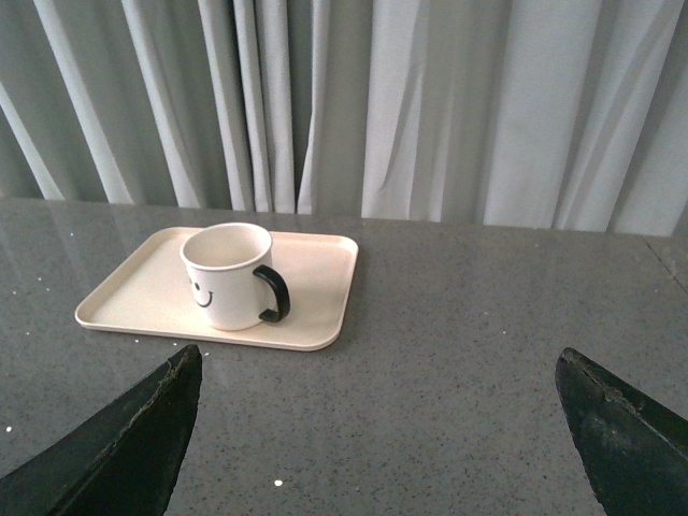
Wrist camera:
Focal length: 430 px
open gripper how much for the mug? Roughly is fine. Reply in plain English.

The mug measures 8 cm across.

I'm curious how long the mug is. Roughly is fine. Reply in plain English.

Judging from the image, the mug is about 12 cm long.

